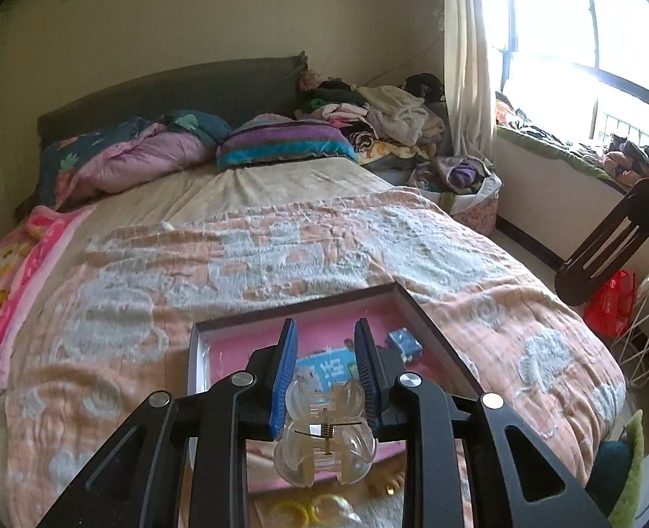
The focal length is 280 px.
[request] Need the farther of the pink-lined box at x=298, y=310 and the blue card packet at x=325, y=368 from the camera.
1. the pink-lined box
2. the blue card packet
[reply] 1.
[request] Is the point at x=160, y=295 nearer to the point the photo was taken from than the point at x=245, y=142?
1. Yes
2. No
[reply] 1.
[request] Find out if the point at x=465, y=199 is farther than 300 cm from the camera
1. No
2. Yes
[reply] 1.
[request] Depth reading at the point at x=504, y=308?
1. 39.7 cm
2. 23.4 cm
[reply] 1.
[request] what is distance of the point at x=212, y=56 to the camera
1. 91.8 cm
2. 147.9 cm
[reply] 2.
[request] Camera distance of the point at x=140, y=268?
1. 19.5 cm
2. 30.5 cm
3. 47.7 cm
4. 12.4 cm
[reply] 3.
